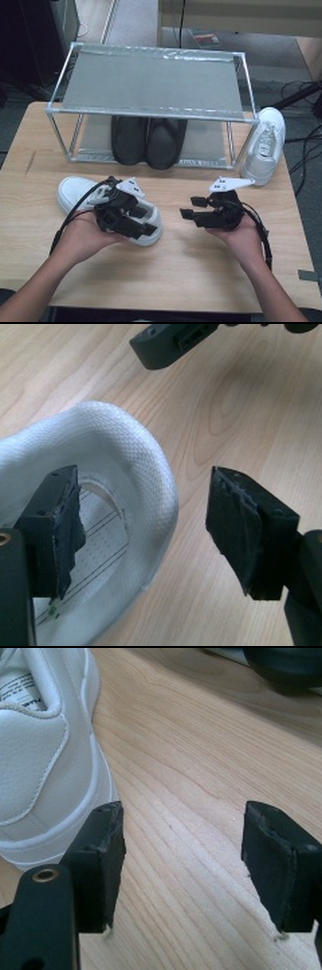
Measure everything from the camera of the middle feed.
Is point (290, 558) or is point (234, 398) the farther one from the camera?
=> Point (234, 398) is deeper.
Is the separation between point (213, 525) and the camera under 6 centimetres? Yes or no?
=> no
Which one is deeper in the image, point (317, 397) or point (138, 364)?
=> I think point (317, 397).
Find the distance between point (234, 398) and point (251, 615).
=> My estimate is 16.3 centimetres.
What's the depth to point (251, 615)?
=> I'd estimate 19.4 centimetres.
If I'm looking through this camera, how far away is point (231, 537)?
=> Point (231, 537) sits about 9.6 centimetres away.
